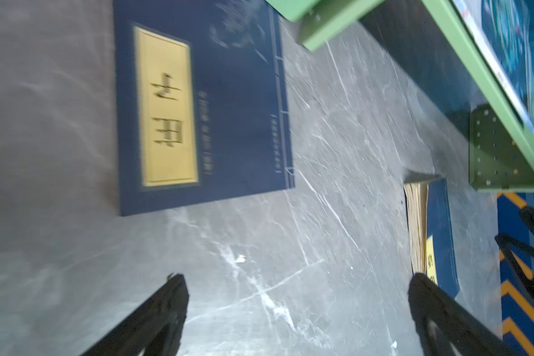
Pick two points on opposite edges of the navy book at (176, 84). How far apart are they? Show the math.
Physical span ≈ 12.8 cm
Edges: (116, 88), (284, 78)
Span in pixels = √((284 - 116)² + (88 - 78)²) = 168 px
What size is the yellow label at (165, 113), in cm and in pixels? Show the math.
Physical span ≈ 9.2 cm
Edges: (160, 35), (170, 184)
Span in pixels = √((170 - 160)² + (184 - 35)²) = 149 px
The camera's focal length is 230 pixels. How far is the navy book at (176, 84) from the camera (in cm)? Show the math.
Distance = focal length × physical span / span in pixels = 230 × 12.8 / 168 = 17.5 cm
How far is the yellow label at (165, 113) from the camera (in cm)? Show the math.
Distance = focal length × physical span / span in pixels = 230 × 9.2 / 149 = 14.2 cm
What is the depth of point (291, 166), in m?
0.21
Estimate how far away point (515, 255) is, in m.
0.34
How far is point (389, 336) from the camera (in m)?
0.28
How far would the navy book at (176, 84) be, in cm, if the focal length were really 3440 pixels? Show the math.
Distance = focal length × physical span / span in pixels = 3440 × 12.8 / 168 = 262.1 cm
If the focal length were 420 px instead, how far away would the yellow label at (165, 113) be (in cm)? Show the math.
Distance = focal length × physical span / span in pixels = 420 × 9.2 / 149 = 25.9 cm
